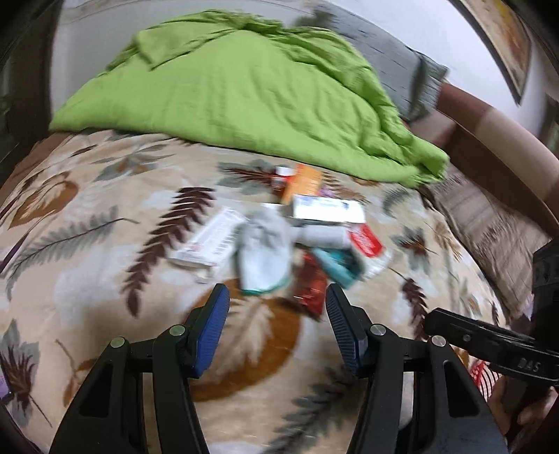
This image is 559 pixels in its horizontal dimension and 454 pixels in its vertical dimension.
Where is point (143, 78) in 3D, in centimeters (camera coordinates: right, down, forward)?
(-32.7, -37.5, 34.2)

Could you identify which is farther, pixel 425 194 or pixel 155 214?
pixel 425 194

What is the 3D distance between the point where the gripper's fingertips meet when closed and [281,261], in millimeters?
115

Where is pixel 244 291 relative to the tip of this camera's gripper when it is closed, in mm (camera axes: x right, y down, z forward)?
(-36, 28, 92)

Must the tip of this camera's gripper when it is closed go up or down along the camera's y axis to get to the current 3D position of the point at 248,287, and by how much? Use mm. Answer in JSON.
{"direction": "down", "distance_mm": 23}

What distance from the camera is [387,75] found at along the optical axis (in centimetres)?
61.9

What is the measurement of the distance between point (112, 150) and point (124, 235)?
0.253m

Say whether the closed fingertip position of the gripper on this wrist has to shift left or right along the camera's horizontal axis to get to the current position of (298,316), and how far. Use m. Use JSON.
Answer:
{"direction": "right", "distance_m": 0.023}

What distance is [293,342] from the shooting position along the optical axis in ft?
0.649

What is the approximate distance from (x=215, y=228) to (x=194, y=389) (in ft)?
0.618

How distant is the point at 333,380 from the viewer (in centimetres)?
17.5

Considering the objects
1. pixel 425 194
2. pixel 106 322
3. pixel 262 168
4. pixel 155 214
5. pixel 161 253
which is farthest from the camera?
pixel 425 194

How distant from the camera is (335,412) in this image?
0.150m

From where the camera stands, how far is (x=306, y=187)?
33.8cm

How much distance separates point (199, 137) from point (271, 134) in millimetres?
168

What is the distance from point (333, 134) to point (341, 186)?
190 millimetres

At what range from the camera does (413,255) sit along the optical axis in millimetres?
376

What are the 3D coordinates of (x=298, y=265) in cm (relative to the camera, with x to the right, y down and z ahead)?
(2.6, 4.3, 27.9)

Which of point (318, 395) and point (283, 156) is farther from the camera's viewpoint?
point (283, 156)

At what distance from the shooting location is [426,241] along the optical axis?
0.429 metres

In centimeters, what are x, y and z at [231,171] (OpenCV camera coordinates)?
(-8.9, -11.8, 39.6)

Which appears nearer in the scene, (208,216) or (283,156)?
(208,216)

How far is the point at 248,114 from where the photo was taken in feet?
1.480

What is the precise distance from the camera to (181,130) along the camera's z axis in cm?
40.7

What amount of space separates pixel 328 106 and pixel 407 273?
50.5 cm

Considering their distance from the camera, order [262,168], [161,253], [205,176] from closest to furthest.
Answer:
[161,253] → [205,176] → [262,168]

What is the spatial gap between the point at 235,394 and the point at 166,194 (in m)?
0.277
